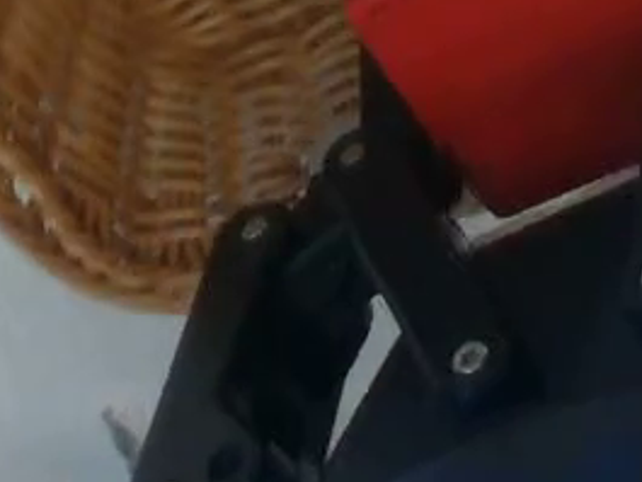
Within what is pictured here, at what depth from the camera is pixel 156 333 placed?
42.9 cm

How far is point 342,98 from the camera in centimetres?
33.7

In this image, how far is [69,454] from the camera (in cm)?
46.4

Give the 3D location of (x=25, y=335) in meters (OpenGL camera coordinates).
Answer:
(-0.084, -0.027, -0.427)

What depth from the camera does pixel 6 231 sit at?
0.31 m

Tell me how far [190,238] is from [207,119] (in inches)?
1.25

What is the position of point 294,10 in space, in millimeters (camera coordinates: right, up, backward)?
(-6, 54, -344)

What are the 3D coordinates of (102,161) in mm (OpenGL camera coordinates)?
(-48, 18, -329)

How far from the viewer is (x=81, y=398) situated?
0.45 meters

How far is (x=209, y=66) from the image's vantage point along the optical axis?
1.152 feet

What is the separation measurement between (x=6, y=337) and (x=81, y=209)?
117 millimetres

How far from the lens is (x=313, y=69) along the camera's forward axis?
347 millimetres

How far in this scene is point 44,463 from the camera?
1.528ft

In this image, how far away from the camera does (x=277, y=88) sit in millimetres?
351
